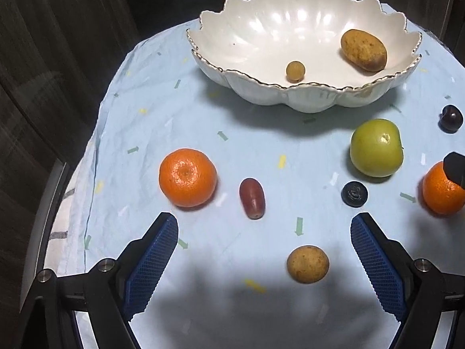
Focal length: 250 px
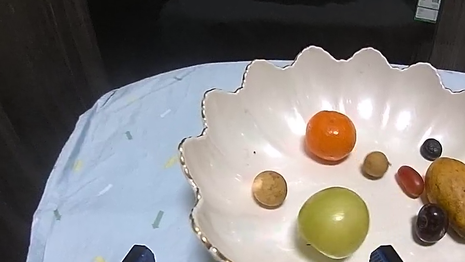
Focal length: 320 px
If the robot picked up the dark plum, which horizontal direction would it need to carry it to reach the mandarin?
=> Left.
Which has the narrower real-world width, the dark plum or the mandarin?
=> The dark plum.
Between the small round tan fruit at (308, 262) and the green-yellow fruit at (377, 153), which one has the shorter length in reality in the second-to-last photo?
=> The small round tan fruit.
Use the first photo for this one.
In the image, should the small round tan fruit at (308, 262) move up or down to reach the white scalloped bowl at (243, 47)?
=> Up.
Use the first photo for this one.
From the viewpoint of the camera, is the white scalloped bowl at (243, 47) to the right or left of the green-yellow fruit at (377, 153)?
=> Left.
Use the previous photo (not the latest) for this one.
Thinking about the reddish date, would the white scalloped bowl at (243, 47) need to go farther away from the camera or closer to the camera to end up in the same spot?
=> Closer.
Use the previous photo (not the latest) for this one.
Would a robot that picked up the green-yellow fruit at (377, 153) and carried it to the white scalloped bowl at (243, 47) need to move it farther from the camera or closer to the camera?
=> Farther.
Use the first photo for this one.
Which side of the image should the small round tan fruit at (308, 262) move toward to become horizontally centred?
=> Left.
